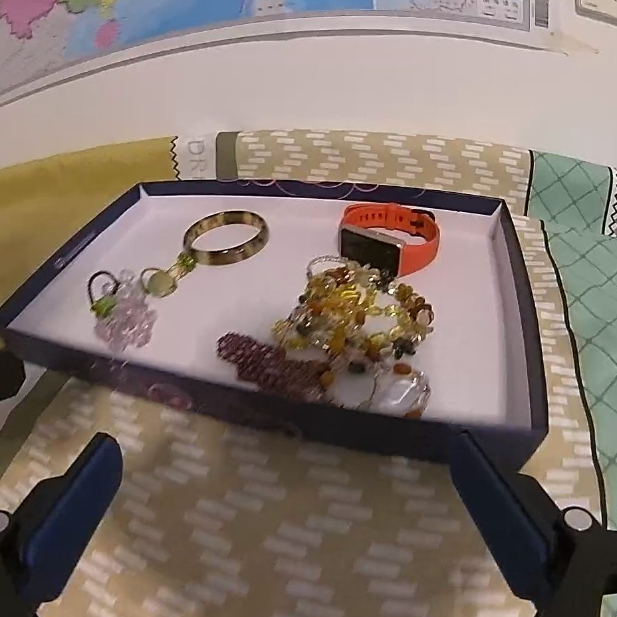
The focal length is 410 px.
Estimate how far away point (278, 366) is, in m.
0.19
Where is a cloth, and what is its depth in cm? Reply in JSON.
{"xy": [275, 592], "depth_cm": 12.1}
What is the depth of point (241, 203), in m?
0.31
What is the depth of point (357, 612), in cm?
11.2
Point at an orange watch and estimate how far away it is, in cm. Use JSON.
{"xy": [393, 256], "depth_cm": 22.9}
